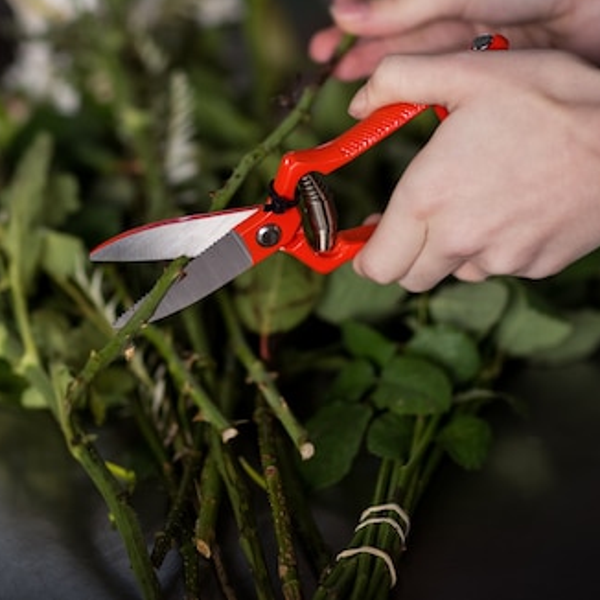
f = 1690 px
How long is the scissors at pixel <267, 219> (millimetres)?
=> 159 millimetres.
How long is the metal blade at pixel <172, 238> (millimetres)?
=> 58 millimetres.
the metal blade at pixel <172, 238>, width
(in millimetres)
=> 13 millimetres.
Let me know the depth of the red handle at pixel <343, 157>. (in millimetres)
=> 557 millimetres.
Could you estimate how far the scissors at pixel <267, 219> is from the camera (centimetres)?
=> 56.1 centimetres.
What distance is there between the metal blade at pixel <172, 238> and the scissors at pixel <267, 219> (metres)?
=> 0.033 metres.
